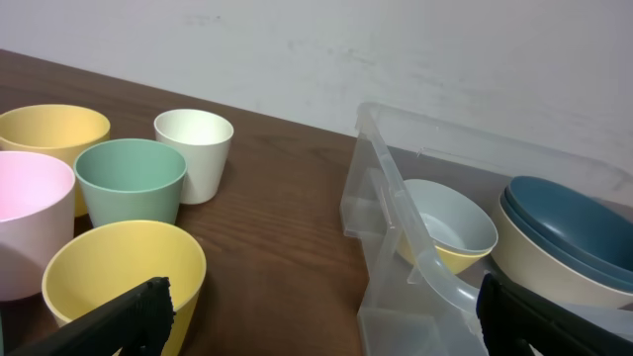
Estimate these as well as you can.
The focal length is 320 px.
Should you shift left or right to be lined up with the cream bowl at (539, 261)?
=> Right.
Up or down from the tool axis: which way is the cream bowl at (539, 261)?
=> Down.
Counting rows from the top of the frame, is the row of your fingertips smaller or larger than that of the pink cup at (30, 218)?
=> Larger.
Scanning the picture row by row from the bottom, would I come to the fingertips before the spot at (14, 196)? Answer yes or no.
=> Yes.
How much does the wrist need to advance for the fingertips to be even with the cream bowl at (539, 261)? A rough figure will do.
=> 7 inches.
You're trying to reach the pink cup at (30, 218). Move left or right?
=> Left.
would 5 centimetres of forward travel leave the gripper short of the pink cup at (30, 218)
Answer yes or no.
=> Yes.
